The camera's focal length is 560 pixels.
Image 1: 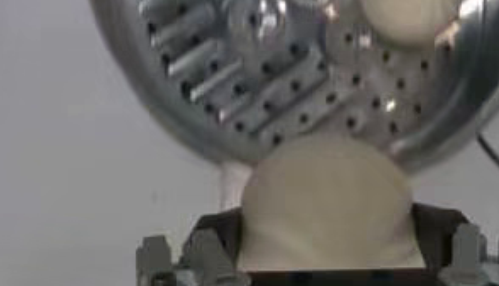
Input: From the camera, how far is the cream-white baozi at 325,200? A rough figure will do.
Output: ~222 millimeters
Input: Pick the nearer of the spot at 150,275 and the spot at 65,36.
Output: the spot at 150,275
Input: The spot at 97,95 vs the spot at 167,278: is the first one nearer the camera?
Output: no
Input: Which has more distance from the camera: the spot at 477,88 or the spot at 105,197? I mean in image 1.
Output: the spot at 105,197
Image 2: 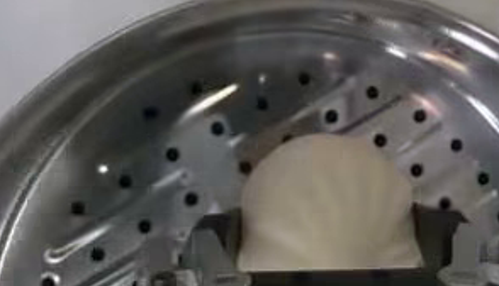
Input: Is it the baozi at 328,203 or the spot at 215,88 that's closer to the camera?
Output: the baozi at 328,203
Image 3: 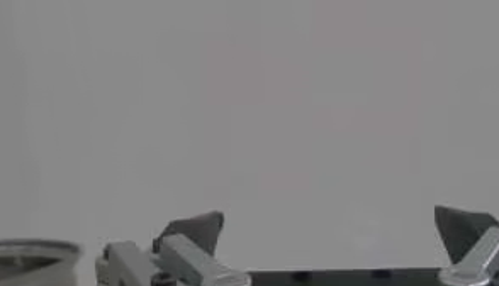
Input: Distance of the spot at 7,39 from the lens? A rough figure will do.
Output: ~667 millimeters
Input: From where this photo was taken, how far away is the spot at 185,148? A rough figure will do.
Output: ~649 millimeters
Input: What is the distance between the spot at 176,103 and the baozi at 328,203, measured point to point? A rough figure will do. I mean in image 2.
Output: ~94 millimeters
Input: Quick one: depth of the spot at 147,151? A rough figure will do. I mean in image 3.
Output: ~652 millimeters
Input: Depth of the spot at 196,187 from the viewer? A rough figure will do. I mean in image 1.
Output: ~543 millimeters
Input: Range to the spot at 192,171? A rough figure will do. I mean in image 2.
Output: ~276 millimeters
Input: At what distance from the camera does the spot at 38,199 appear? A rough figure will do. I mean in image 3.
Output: ~661 millimeters
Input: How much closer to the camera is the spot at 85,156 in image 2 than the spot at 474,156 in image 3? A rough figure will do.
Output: 349 millimeters
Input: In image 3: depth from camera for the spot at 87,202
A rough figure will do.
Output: ~656 millimeters
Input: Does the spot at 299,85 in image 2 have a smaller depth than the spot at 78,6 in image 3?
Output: yes
